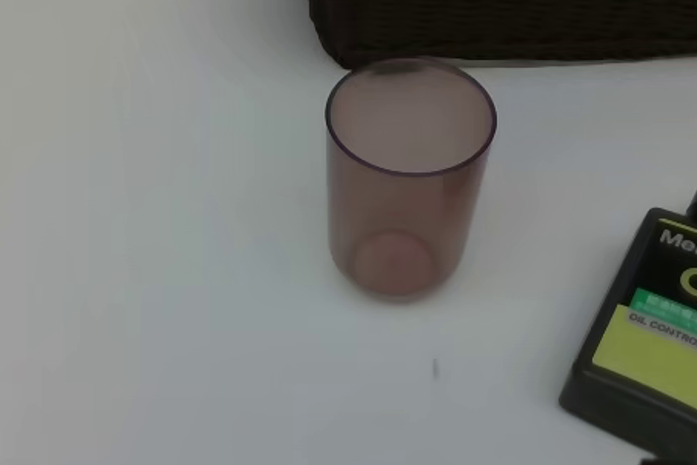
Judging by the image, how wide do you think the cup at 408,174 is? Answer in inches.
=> approximately 2.5 in
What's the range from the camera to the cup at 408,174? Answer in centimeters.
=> approximately 36.4 cm
